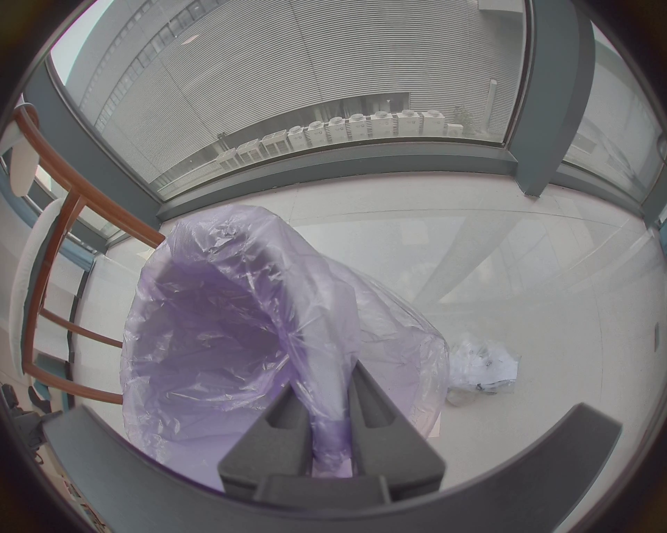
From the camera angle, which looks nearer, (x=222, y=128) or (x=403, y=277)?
(x=403, y=277)

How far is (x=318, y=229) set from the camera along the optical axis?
1.335 ft

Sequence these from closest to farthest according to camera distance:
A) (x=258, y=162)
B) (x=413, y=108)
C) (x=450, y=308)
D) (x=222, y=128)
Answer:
(x=450, y=308) → (x=413, y=108) → (x=222, y=128) → (x=258, y=162)

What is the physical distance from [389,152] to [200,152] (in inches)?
23.60

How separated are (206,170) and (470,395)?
0.92m

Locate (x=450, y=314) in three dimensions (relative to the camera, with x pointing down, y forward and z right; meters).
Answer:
(0.081, 0.269, 0.201)

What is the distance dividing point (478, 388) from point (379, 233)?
314 mm

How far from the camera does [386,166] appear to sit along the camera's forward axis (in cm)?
41.6

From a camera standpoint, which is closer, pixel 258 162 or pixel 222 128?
pixel 222 128

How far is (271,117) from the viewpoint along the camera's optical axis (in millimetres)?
382

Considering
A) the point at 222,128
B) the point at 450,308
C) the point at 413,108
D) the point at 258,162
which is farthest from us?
the point at 258,162

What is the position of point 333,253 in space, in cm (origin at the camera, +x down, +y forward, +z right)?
(-2.9, 37.2, 0.2)

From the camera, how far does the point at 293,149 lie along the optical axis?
0.47 meters

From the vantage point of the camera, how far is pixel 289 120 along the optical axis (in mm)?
393

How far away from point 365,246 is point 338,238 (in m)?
0.06

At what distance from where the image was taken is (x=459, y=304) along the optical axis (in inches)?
10.68

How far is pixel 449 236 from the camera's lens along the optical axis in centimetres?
32.5

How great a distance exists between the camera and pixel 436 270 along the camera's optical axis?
306 mm

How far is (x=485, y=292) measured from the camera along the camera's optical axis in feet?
0.87

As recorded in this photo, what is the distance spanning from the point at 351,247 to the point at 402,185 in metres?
0.21

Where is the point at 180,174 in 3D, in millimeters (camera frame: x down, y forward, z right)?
(-365, 525, -595)

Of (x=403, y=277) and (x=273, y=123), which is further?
(x=273, y=123)

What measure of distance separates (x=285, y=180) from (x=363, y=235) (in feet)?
0.96
